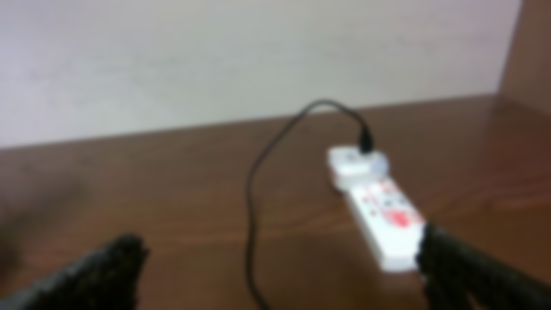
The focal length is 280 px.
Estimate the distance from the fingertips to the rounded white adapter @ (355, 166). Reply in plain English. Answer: Distance from the claw tips to the rounded white adapter @ (355, 166) is estimated at 260 millimeters.
